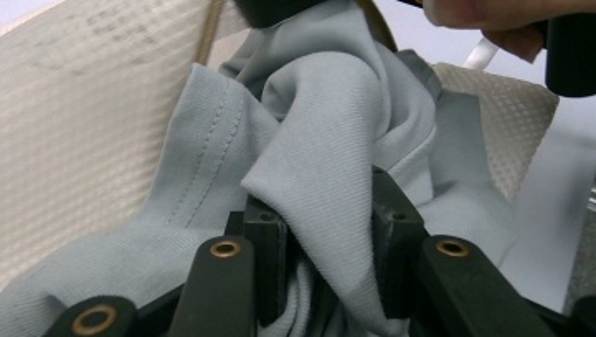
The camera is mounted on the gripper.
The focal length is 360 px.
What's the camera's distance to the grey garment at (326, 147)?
3.5 inches

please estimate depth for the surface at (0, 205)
5.3 inches

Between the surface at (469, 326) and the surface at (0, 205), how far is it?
6.5 inches

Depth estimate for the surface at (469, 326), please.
2.1 inches

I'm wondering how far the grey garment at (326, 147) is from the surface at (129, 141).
2.2 inches

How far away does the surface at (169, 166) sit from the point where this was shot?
4.0 inches

